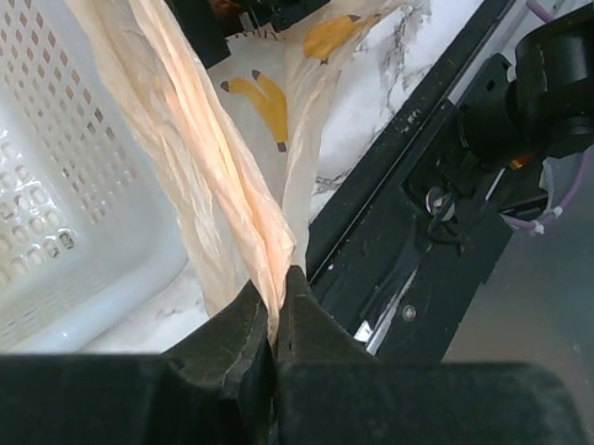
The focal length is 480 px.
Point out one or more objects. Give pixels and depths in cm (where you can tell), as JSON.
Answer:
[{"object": "white basket", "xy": [27, 160], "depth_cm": 28.7}, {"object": "plastic bag", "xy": [167, 86]}]

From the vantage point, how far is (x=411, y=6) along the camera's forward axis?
45.2cm

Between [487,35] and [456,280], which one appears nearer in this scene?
[456,280]

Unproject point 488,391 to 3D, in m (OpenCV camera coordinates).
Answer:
(0.013, 0.011, 0.032)

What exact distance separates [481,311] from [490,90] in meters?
0.22

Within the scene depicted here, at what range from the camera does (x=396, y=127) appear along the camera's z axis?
1.378 ft

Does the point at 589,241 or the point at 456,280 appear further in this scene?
the point at 589,241

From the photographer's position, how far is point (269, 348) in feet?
0.29

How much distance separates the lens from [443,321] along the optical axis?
39.2 cm

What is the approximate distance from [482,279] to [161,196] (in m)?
0.31

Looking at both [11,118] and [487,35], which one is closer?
[11,118]

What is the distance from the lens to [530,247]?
451mm

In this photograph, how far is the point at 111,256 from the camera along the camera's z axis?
0.842ft

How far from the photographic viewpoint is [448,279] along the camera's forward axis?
1.320 feet

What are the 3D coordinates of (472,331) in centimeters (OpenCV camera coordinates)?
(14.8, 9.1, 40.4)

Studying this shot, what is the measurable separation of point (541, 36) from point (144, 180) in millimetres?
291

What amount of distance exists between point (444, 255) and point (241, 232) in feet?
1.03

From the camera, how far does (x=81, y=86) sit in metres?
0.23
